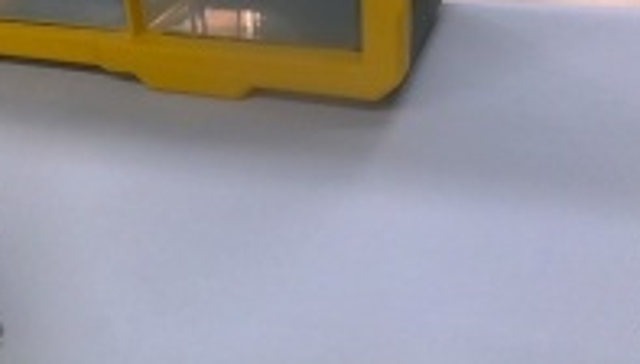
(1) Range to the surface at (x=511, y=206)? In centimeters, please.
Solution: 26.2 cm
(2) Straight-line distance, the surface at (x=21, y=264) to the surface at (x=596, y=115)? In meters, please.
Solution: 0.241 m
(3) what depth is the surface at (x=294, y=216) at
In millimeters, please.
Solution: 261 mm
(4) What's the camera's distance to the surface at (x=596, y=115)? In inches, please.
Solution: 12.3 in
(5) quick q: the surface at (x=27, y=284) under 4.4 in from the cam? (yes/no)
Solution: no
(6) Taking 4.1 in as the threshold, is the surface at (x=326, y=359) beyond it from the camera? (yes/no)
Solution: yes
